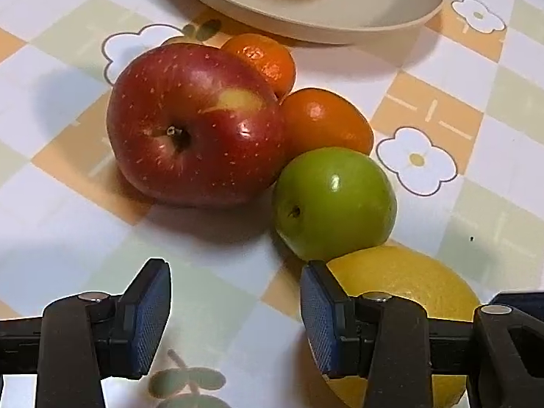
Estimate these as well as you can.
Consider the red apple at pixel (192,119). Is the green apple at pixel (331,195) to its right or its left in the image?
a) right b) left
a) right

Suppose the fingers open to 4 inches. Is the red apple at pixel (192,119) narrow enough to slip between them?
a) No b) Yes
b) Yes

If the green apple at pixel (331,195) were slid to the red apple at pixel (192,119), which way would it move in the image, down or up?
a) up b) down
a) up

